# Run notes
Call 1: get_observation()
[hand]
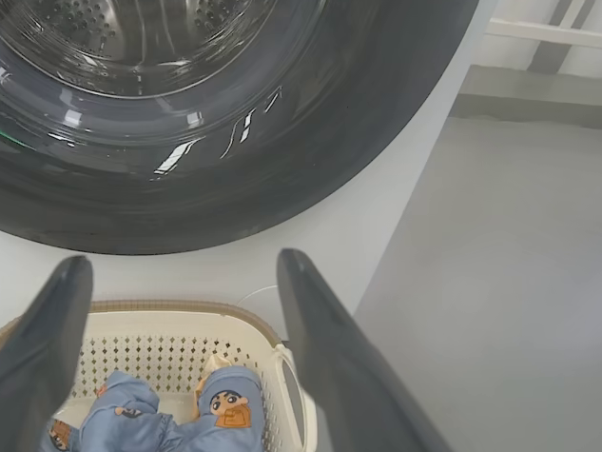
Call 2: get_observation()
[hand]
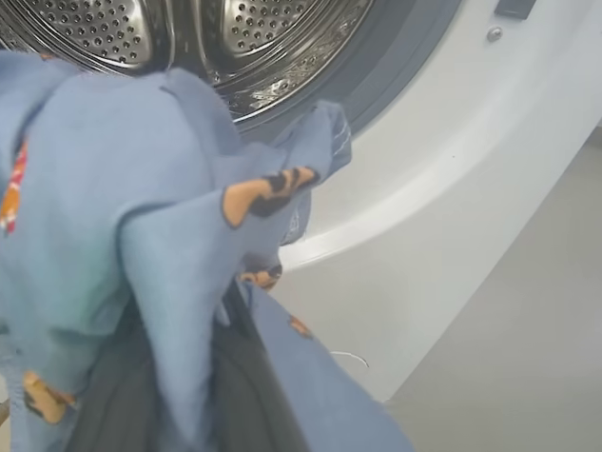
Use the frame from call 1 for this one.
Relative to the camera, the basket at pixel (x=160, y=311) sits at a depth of 48 cm.
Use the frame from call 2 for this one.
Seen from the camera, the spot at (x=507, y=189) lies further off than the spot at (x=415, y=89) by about 6 cm.
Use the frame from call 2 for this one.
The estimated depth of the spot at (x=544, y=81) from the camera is 32 cm.
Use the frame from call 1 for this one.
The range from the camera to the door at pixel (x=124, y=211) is 38 cm.
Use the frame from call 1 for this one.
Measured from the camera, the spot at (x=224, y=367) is 48 cm away.
